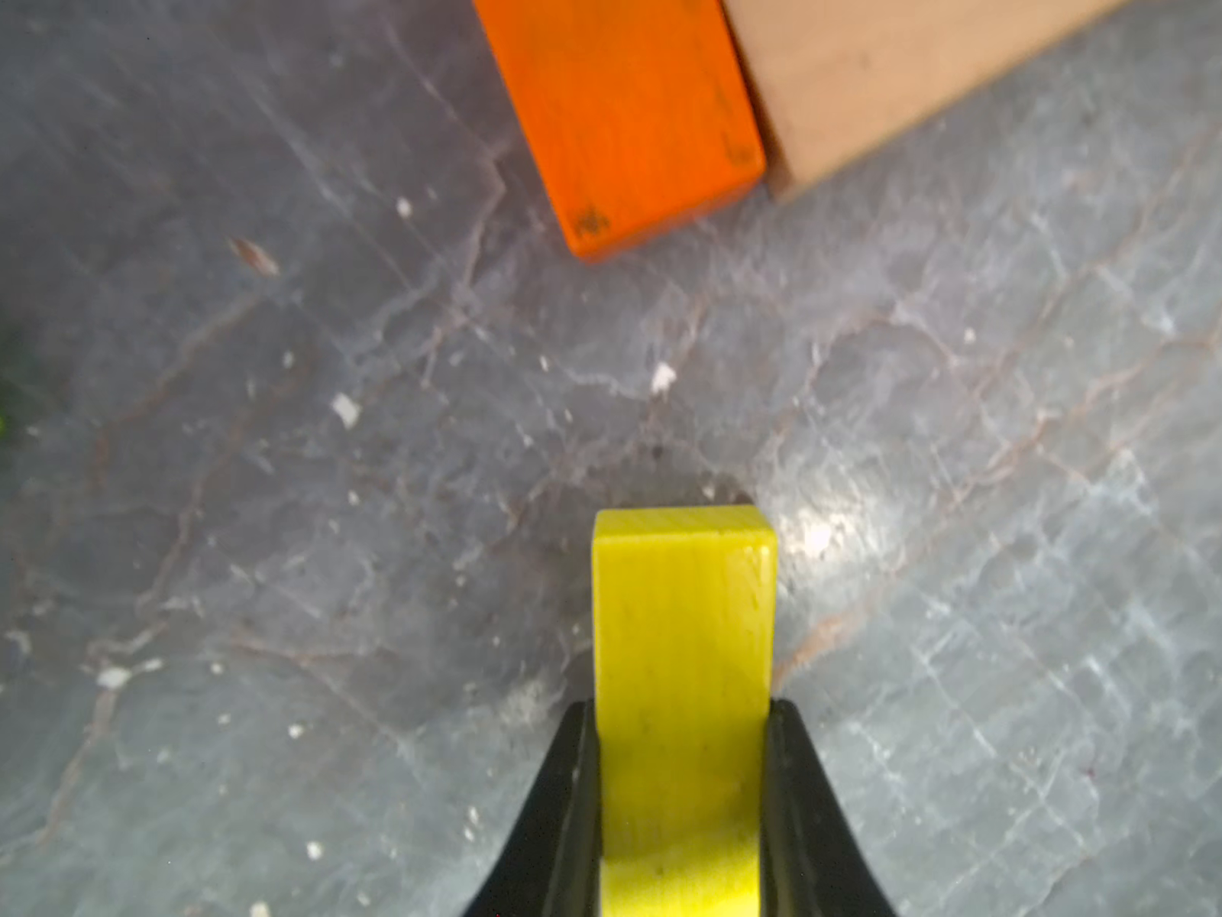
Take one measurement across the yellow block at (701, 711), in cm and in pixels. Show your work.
Actual size ≈ 2.7 cm
Edge pixels: (595, 711), (767, 711)
Size in the image = 767 - 595 = 172 px
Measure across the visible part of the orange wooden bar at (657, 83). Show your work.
Actual size ≈ 2.8 cm
Edge pixels: (526, 133), (734, 54)
Size in the image = sqrt((734 - 526)^2 + (133 - 54)^2) = 222 px
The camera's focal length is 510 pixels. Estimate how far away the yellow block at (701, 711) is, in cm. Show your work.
Distance = focal length * actual size / size in the image = 510 * 2.7 / 172 = 8.0 cm
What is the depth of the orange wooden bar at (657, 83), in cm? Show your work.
Distance = focal length * actual size / size in the image = 510 * 2.8 / 222 = 6.4 cm
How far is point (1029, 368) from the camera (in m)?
0.091
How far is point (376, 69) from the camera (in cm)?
7.5
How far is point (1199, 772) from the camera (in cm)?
11.1
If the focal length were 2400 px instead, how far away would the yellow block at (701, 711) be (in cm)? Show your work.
Distance = focal length * actual size / size in the image = 2400 * 2.7 / 172 = 37.7 cm
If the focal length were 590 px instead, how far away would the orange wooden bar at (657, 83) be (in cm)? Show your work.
Distance = focal length * actual size / size in the image = 590 * 2.8 / 222 = 7.4 cm
